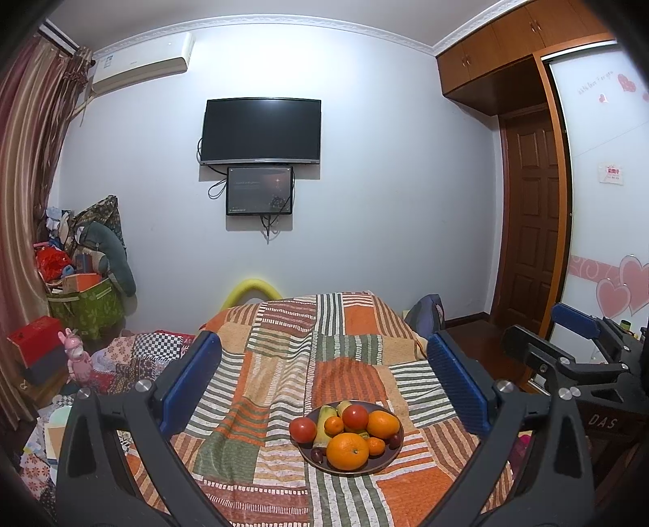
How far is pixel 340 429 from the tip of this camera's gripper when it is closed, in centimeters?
32.8

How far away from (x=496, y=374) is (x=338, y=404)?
4.898 feet

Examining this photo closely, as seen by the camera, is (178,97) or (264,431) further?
(178,97)

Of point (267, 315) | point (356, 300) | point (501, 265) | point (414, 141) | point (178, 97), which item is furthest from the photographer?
point (501, 265)

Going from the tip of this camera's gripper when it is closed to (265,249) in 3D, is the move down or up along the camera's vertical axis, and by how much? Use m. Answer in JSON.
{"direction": "up", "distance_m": 0.104}

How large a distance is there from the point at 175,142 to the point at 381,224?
1.477 meters

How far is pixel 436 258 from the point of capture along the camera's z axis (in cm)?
181.4

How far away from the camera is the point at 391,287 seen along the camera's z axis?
1.764 meters

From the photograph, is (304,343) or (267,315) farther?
(267,315)

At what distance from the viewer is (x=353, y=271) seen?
1671 mm

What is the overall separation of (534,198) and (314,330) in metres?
2.011

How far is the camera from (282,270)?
1557mm

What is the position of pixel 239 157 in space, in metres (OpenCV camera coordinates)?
(-0.499, -0.600, 1.296)

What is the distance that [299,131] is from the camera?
134.9 cm

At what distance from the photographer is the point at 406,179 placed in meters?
1.632

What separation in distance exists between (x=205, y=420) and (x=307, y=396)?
0.751 ft

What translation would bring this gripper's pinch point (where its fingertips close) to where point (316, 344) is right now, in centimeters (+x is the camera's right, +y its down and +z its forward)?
(-2.5, 20.7, 56.3)

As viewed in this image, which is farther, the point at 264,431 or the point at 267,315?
the point at 267,315

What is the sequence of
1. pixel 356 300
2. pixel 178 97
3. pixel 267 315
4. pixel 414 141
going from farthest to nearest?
pixel 414 141 → pixel 178 97 → pixel 356 300 → pixel 267 315

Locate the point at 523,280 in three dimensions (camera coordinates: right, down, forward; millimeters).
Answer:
(1675, 163, 1625)

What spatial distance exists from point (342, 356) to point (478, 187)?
6.399ft

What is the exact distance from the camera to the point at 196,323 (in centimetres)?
148.3

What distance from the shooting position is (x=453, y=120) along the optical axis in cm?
163.1

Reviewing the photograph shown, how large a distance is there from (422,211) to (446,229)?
27.5 cm

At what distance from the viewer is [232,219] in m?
1.426

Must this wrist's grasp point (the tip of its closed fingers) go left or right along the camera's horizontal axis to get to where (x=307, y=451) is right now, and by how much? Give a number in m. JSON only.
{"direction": "left", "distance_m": 0.030}

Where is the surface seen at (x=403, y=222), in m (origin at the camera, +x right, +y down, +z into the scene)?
(0.548, -0.271, 1.687)
